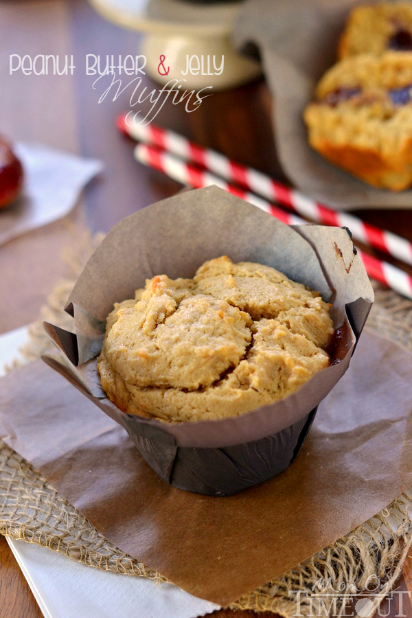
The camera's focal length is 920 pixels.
(1) Distance from the peanut butter muffin at 213,342 to the pleated paper cup at 175,258?
Solution: About 53 mm.
(2) Quick check: the pleated paper cup at 175,258 wider than 47 mm?
Solution: Yes.
(3) What depth would a depth sensor at the camera report for the peanut butter muffin at 213,342?
Solution: About 265 mm.
(4) What's the overall length of the peanut butter muffin at 213,342?
Solution: About 70 mm.
(5) What's the distance from my viewpoint to the pleated paper cup at 175,258?
Solution: About 309 mm.
